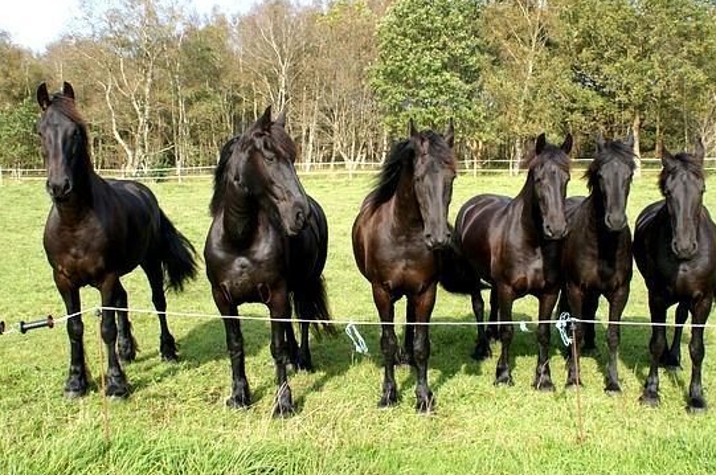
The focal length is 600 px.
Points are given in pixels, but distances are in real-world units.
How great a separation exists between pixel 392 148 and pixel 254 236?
141 centimetres

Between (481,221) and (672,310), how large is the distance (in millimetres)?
3991

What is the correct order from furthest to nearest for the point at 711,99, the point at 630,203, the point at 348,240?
the point at 711,99
the point at 630,203
the point at 348,240

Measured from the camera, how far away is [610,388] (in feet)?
18.1

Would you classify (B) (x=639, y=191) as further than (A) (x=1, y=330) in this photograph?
Yes

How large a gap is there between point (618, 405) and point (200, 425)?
352 centimetres

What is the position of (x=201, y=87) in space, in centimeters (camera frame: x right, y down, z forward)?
(-1018, -975, 3932)

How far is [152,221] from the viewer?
6.77 meters

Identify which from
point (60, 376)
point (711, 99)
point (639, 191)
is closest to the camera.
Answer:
point (60, 376)

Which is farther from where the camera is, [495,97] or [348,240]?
[495,97]

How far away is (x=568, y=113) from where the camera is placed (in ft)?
100

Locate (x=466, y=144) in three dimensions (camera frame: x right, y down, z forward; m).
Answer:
(7.00, -5.98, 38.62)

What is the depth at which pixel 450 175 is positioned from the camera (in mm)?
4496

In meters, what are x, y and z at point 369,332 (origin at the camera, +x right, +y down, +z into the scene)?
(0.15, 1.23, 7.76)

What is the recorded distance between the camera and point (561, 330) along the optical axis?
5332 mm

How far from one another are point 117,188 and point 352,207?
46.1 feet

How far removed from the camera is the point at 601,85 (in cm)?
2984

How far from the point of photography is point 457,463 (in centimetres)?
374

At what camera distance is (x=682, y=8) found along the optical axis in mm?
27974

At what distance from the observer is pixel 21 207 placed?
20081 mm

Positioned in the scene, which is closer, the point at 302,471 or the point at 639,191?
the point at 302,471

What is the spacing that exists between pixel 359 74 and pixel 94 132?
17092 millimetres

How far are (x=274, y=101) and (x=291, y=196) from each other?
36.0 metres
